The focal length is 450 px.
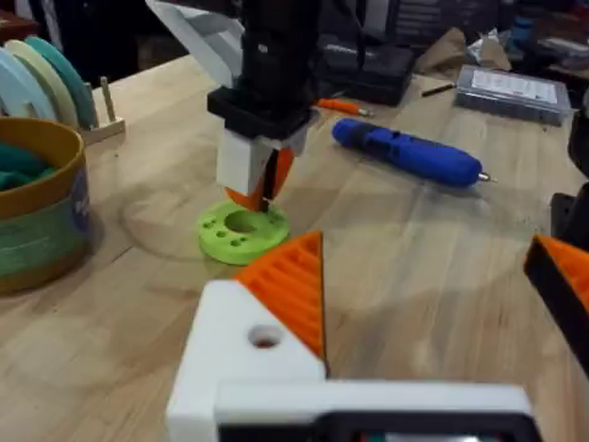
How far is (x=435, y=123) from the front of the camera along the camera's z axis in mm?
724

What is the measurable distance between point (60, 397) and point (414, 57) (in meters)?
0.782

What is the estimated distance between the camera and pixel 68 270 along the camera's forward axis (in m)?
0.401

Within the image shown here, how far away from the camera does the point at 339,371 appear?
32.8cm

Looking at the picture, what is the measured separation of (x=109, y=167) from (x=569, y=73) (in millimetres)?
1243

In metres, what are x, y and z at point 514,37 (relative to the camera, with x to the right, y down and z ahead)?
(0.667, -0.556, 1.319)

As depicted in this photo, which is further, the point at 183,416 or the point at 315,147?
the point at 315,147

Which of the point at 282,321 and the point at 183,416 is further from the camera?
the point at 282,321

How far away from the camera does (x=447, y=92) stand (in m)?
0.848

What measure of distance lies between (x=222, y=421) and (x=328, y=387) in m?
0.025

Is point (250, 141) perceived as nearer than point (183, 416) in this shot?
No

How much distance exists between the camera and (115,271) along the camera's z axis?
40.3 cm

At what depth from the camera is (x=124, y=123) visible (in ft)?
2.039

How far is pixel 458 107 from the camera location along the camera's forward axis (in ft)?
2.591

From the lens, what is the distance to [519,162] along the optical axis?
0.627 m

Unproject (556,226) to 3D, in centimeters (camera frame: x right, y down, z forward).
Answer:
(29.3, 0.6, 48.2)

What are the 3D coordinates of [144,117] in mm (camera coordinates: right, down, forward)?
(-218, -151, 668)

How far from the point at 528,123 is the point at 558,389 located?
56.0 cm

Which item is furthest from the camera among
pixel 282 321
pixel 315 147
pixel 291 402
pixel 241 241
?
pixel 315 147

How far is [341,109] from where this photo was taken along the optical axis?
0.733 m

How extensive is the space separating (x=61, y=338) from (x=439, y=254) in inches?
13.43

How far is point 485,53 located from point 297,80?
2.995 ft

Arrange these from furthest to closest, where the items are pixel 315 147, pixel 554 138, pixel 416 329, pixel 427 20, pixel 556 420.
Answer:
pixel 427 20
pixel 554 138
pixel 315 147
pixel 416 329
pixel 556 420
